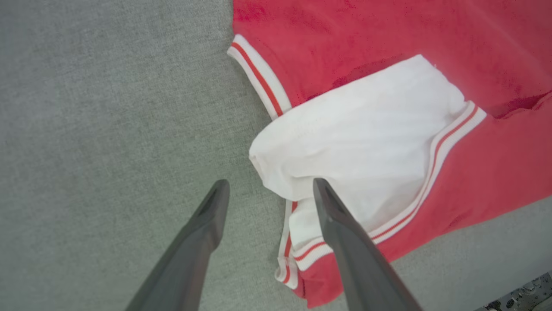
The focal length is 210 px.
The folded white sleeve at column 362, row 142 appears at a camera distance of 15 centimeters.
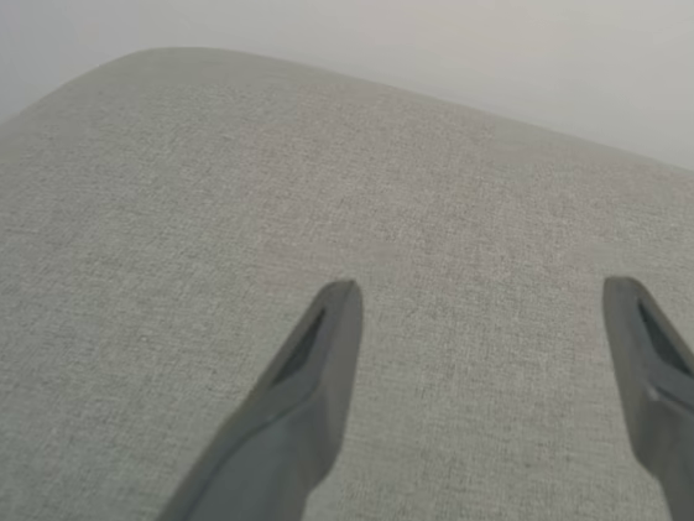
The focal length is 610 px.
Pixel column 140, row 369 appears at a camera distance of 24 centimeters.
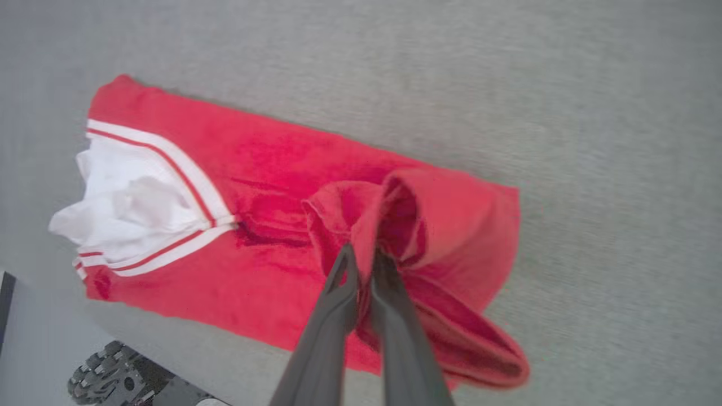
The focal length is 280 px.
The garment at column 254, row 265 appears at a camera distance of 19 centimeters.
